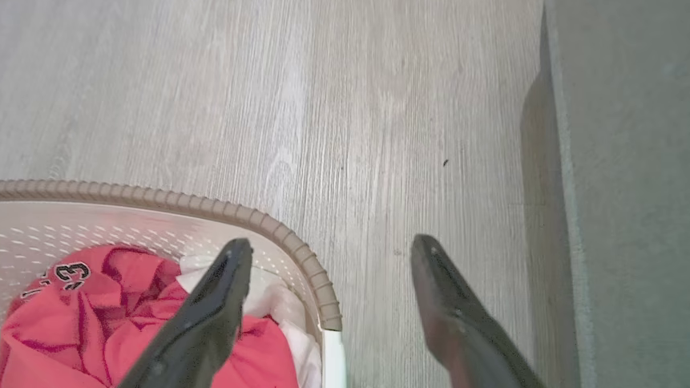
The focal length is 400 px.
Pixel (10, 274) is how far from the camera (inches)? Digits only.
11.0
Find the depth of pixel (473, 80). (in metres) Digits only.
0.379
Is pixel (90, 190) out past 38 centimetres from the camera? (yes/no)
No.
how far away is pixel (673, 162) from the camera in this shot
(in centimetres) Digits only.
15.5
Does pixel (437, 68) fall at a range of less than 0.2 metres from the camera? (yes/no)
No.
